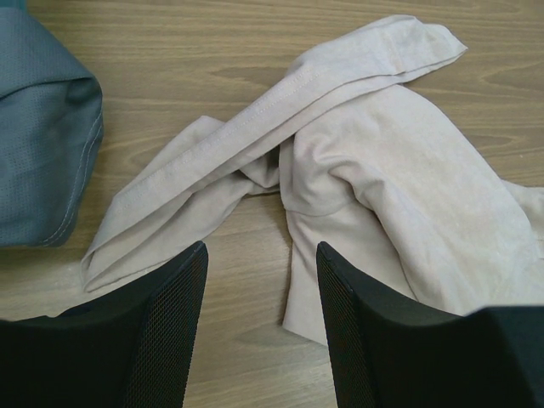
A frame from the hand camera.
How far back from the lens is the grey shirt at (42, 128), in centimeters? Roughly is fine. 17 centimeters
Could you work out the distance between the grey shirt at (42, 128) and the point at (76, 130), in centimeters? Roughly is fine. 4 centimeters
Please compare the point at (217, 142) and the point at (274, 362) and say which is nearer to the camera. The point at (217, 142)
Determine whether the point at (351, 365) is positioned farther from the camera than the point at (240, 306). No
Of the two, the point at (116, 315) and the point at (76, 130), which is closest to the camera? The point at (116, 315)
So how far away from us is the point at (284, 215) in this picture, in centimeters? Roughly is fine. 28 centimeters
